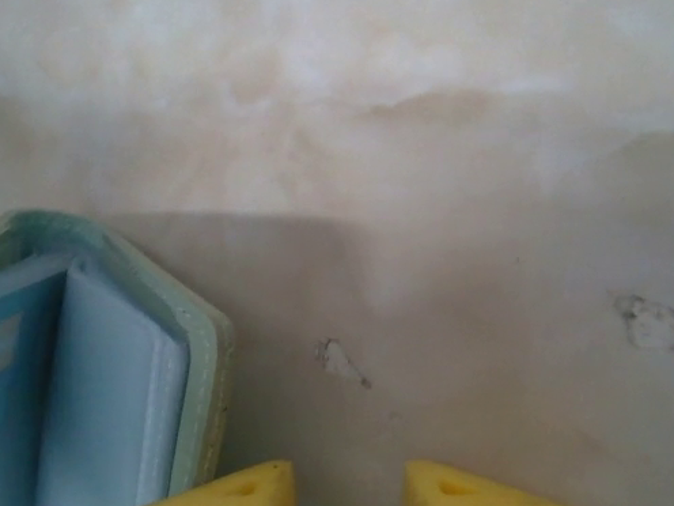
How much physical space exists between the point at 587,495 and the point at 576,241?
0.129ft

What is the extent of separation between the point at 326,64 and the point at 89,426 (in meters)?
0.082

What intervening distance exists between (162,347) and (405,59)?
0.063 meters

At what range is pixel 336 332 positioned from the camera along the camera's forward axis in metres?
0.098

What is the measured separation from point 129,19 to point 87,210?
0.143ft

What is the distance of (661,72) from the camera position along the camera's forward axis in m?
0.074

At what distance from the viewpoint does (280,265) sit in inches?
4.06

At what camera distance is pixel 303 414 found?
0.102 metres

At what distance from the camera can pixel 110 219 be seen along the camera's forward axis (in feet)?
0.406

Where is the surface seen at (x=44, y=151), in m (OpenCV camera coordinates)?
(-0.072, -0.025, 0.133)

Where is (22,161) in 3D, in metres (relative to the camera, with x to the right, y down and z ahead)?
(-0.080, -0.023, 0.137)

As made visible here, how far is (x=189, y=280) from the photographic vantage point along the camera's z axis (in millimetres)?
114

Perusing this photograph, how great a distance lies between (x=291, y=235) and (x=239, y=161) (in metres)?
0.019

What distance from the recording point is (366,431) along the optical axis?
96 mm

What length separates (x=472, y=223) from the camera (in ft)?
0.283

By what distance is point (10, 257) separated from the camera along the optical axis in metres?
0.113

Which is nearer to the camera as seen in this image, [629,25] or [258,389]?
[629,25]

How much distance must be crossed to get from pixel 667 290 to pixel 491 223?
27 mm

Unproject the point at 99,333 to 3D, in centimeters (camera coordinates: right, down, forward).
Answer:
(-4.4, 1.5, 9.8)

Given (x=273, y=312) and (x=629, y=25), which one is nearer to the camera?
(x=629, y=25)

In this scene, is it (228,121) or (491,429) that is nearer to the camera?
(491,429)
